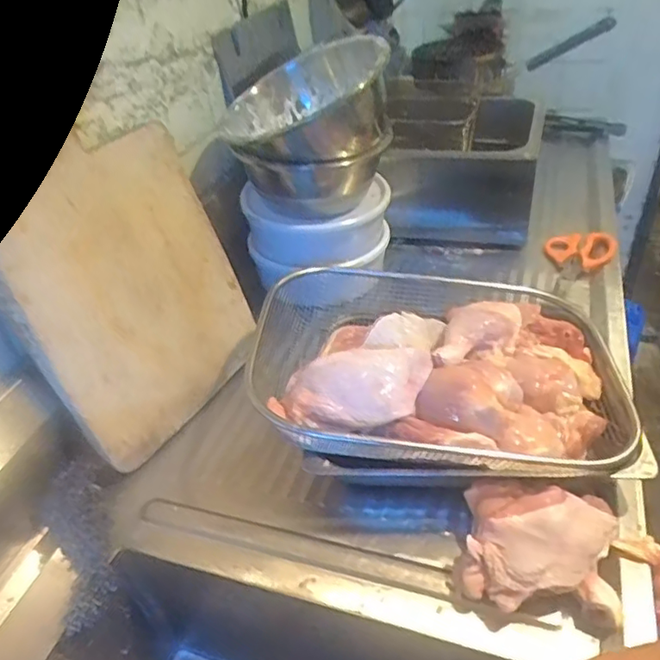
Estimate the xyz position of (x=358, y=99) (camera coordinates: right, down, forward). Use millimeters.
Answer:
(35, -282, 691)

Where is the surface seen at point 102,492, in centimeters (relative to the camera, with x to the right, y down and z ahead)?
(-24.0, 17.2, 59.7)

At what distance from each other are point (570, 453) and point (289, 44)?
32.91 inches

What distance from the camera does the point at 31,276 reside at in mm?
506

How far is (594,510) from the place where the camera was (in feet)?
1.579

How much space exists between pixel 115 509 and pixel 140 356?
0.526 feet

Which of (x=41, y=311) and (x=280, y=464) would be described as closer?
(x=41, y=311)

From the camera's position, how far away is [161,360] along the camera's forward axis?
63.2 cm

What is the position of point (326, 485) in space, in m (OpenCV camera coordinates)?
(-0.004, 0.158, 0.572)

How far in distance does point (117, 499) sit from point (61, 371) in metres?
0.153

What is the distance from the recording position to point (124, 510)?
0.581 m

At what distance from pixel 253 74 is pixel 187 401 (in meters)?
0.554

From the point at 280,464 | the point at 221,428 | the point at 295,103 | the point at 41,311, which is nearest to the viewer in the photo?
the point at 41,311

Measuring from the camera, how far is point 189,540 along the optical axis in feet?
1.792

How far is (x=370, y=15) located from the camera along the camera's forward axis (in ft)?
3.652

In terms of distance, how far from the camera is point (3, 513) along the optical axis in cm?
54.4

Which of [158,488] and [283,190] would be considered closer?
[158,488]

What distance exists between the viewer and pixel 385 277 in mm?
693

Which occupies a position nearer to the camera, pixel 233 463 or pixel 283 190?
pixel 233 463

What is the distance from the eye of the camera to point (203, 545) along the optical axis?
1.779 ft

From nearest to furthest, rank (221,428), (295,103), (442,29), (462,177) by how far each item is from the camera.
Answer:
(221,428), (295,103), (462,177), (442,29)

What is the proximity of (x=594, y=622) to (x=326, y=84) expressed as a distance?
0.726 m

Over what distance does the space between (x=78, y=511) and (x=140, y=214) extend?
0.973 ft
